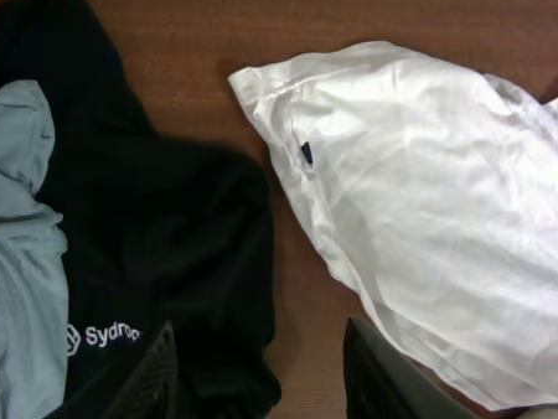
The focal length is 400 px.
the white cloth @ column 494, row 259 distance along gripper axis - 185 mm
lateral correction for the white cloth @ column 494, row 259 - right
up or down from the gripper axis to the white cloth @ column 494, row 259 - down
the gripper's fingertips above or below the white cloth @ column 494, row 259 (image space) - below
